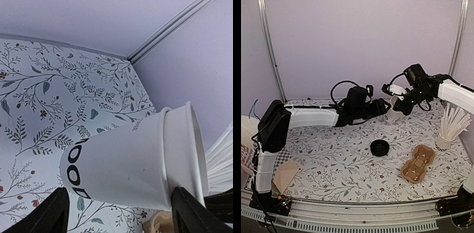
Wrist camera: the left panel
- Would you say the takeout coffee cup at (121, 168) is less than 5 cm from the gripper's fingertips? Reply YES or NO.
- YES.
